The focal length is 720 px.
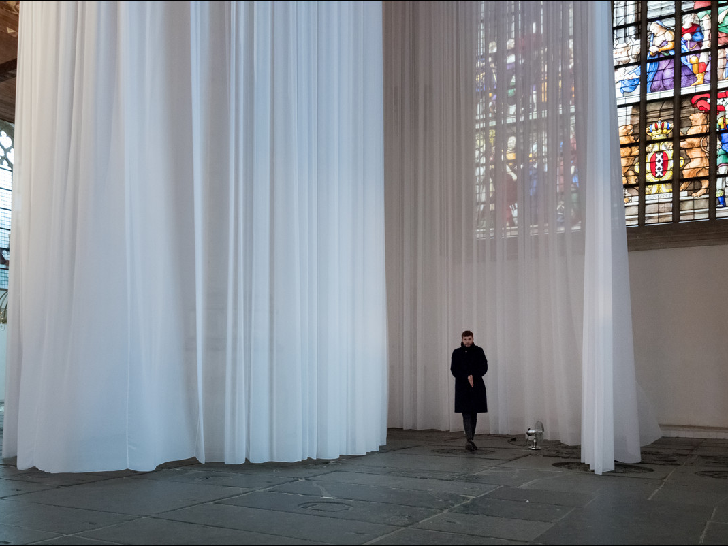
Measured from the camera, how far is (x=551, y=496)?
16.1 feet

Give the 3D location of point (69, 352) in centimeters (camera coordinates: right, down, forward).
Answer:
(-236, 64, 580)

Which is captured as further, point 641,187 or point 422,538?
point 641,187

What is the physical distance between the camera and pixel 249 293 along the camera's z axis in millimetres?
6529

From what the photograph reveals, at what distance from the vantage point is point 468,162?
32.8 feet

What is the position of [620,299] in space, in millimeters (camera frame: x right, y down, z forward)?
(2480, 253, 6911)

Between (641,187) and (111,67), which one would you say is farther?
(641,187)

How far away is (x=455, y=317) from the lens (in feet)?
33.0

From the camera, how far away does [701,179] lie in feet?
33.8

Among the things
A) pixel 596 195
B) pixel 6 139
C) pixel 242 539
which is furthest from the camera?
pixel 6 139

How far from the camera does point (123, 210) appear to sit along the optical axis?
603 centimetres

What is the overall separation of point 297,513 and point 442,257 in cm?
634

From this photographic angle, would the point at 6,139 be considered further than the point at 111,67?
Yes

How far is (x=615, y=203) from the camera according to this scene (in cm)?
699

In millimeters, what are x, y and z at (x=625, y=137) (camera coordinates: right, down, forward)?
(3993, -2064, 10923)

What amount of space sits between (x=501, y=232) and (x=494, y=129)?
1420 mm

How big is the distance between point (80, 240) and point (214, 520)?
2869 millimetres

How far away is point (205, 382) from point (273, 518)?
238cm

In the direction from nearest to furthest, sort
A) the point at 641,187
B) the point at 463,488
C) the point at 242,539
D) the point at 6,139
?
the point at 242,539
the point at 463,488
the point at 641,187
the point at 6,139

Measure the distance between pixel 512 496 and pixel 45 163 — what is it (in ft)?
15.7

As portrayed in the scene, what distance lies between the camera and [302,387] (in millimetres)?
6576

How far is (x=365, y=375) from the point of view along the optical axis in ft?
23.7

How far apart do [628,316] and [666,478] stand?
1734 mm
